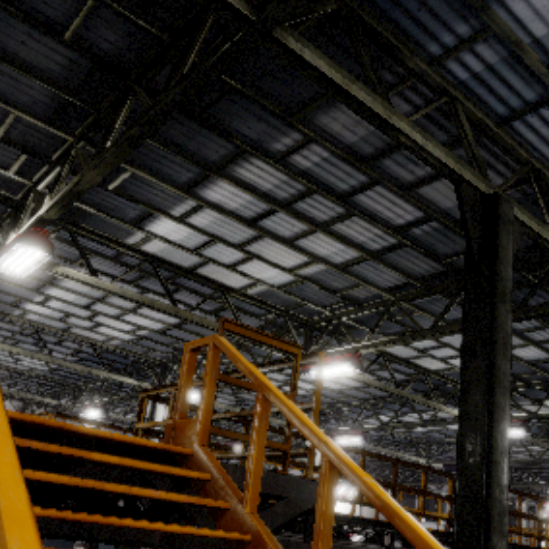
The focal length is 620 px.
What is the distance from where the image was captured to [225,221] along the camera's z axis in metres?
11.9

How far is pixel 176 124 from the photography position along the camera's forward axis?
30.9 ft

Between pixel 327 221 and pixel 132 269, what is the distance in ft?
14.5

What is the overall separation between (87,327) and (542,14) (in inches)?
612

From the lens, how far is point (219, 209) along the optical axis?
1143cm

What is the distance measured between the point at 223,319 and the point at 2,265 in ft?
22.8

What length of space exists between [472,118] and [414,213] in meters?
2.72

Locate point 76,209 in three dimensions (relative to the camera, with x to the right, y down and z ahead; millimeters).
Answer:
(-3818, -1153, 12175)

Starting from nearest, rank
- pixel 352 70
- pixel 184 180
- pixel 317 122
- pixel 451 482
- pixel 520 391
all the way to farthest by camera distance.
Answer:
1. pixel 352 70
2. pixel 317 122
3. pixel 184 180
4. pixel 451 482
5. pixel 520 391

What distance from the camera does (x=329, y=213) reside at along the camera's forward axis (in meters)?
11.2

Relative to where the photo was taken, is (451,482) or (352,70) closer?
(352,70)

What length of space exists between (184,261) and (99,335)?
7.40 m

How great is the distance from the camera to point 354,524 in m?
11.5

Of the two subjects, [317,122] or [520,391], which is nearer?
[317,122]

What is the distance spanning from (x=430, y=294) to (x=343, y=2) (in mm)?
7708

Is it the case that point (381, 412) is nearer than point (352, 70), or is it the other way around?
point (352, 70)

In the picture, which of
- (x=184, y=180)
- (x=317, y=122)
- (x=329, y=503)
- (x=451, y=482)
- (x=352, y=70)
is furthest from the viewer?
(x=451, y=482)

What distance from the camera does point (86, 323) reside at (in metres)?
18.8

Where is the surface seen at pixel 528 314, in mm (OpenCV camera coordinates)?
(4619, 794, 11354)

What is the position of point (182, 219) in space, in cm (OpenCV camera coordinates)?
(-173, -94, 1187)

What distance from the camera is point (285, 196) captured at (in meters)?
10.8

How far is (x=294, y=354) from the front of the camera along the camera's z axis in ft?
20.7

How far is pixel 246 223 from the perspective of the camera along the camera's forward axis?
11.8 meters
